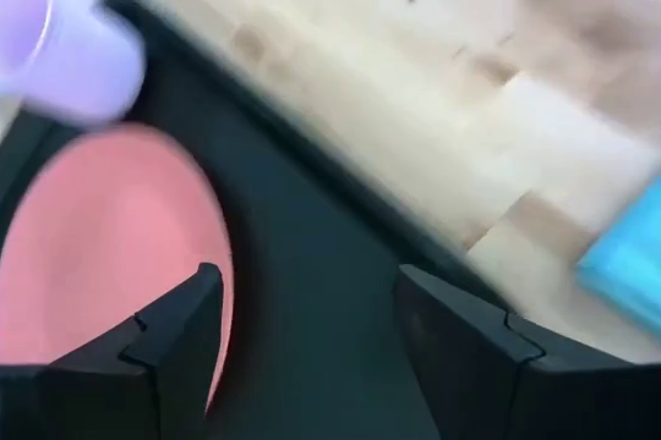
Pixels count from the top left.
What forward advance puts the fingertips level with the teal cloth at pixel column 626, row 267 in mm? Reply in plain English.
The approach depth from the fingertips to the teal cloth at pixel column 626, row 267 is about 56 millimeters.
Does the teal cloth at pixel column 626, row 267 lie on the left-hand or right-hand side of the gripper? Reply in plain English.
Relative to the gripper, the teal cloth at pixel column 626, row 267 is on the right.
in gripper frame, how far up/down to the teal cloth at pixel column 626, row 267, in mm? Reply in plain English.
The gripper's vertical error to the teal cloth at pixel column 626, row 267, expressed in its own frame, is 22 millimeters down.
